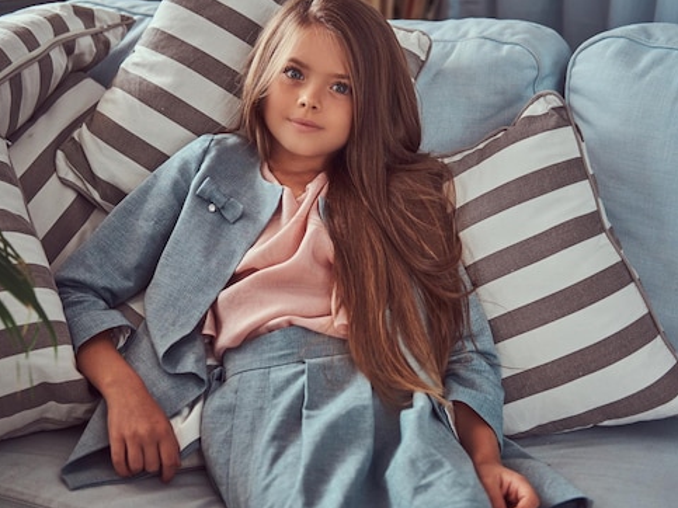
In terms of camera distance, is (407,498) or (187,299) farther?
(187,299)

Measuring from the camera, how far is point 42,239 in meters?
1.59

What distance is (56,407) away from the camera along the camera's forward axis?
1360 millimetres

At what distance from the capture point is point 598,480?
4.56 ft

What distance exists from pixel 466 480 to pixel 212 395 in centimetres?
33

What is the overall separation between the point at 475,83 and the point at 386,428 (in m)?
0.58

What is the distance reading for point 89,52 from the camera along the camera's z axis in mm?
1803

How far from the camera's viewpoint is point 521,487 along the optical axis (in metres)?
1.30

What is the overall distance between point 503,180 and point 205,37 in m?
0.48

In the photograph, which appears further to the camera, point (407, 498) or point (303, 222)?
point (303, 222)

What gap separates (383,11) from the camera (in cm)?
303

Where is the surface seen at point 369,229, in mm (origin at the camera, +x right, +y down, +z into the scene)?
(38, -30, 1492)

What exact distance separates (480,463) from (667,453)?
250 mm

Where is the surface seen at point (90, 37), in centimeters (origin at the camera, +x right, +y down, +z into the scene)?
(-37, -32, 180)

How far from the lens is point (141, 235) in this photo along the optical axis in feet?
4.97

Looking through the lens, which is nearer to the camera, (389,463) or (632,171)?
(389,463)

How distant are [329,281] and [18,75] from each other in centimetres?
53

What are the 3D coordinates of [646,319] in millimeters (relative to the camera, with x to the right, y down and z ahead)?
(377, 80, 1493)

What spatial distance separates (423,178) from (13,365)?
0.57 meters

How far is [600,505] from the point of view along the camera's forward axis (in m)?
1.34

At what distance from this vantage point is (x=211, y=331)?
1465 millimetres
